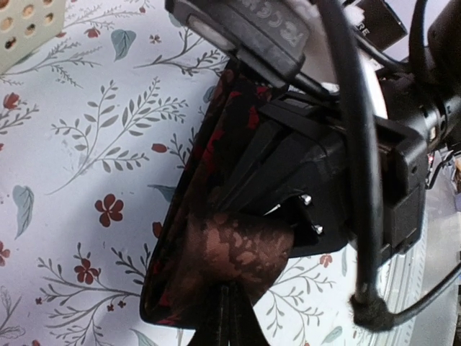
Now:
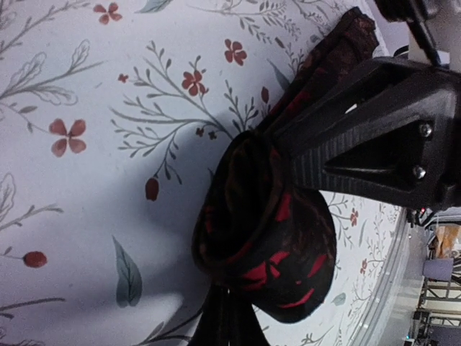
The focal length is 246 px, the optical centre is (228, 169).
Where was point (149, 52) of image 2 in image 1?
[42, 269]
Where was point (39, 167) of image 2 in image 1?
out of view
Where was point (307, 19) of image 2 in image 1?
[194, 75]
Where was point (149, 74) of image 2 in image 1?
[52, 287]
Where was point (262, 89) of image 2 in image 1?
[152, 226]
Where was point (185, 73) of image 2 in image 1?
[76, 268]
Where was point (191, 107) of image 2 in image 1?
[94, 293]
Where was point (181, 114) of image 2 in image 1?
[89, 303]
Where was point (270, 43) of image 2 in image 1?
[147, 160]
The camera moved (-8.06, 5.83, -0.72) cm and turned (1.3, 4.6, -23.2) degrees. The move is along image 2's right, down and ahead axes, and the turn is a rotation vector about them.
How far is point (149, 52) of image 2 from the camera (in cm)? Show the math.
In image 1: (42, 269)
Lens distortion: too large to triangulate
Estimated depth ~ 9.1 cm
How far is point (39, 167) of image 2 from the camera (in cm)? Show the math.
In image 1: out of view, so can't triangulate
Estimated depth ~ 6.3 cm
